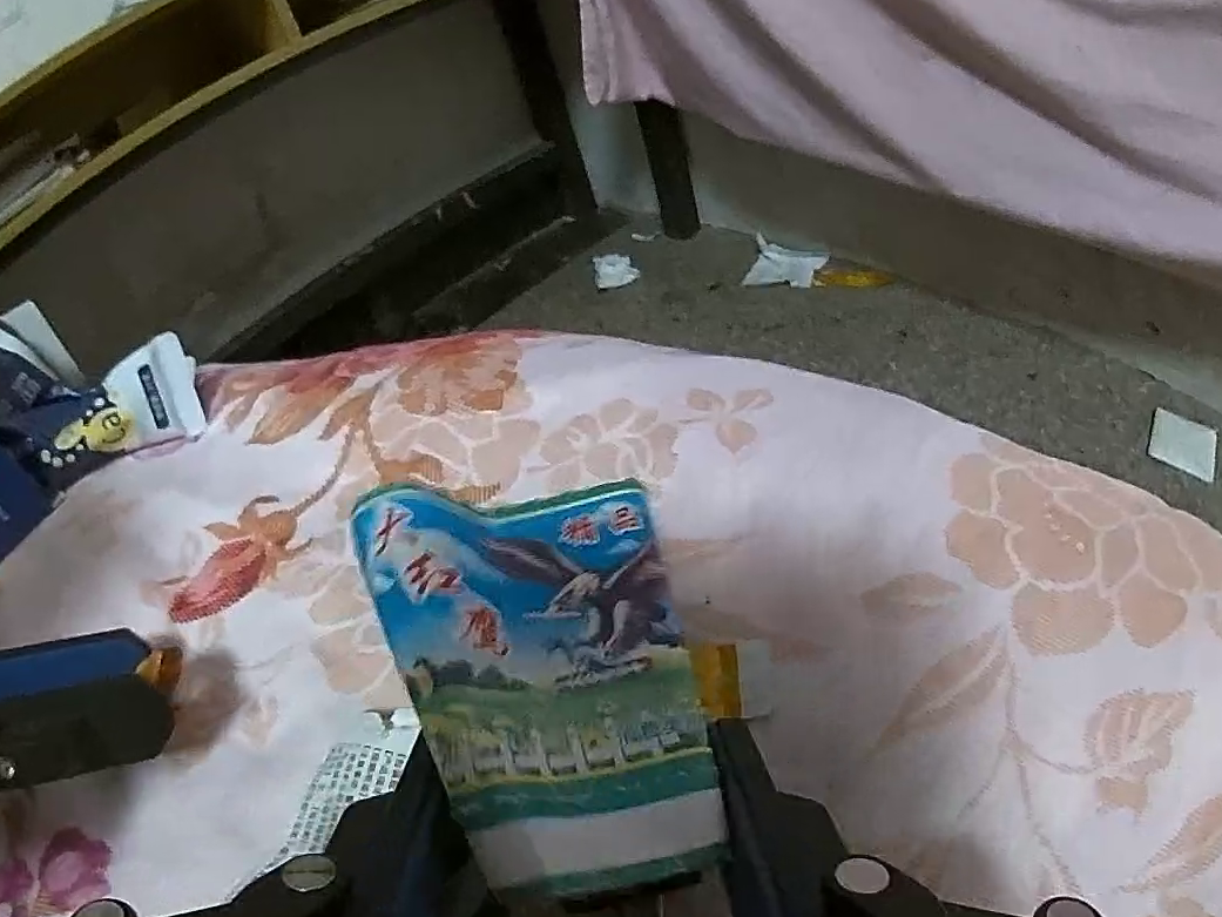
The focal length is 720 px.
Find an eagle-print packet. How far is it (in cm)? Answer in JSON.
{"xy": [532, 628], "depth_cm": 10.3}
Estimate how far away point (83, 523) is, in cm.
21.4
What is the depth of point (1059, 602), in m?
0.110
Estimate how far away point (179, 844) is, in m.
0.127
